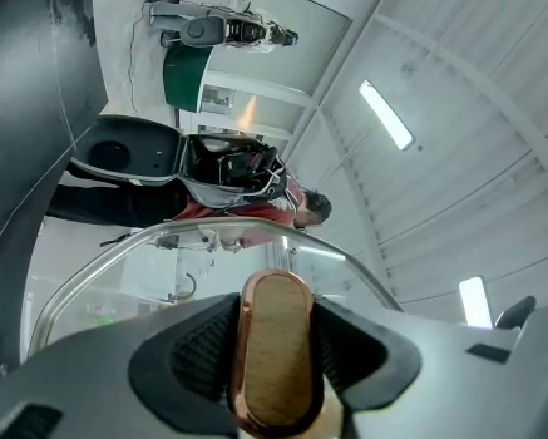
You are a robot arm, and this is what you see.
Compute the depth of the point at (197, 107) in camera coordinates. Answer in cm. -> 257.9 cm.
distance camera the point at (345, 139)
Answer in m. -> 2.847 m.
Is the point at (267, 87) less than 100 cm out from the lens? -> No.
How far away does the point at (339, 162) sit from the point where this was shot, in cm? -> 268.5 cm.
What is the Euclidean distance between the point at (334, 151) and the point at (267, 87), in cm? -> 168.6 cm.
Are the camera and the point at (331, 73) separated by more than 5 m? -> No.
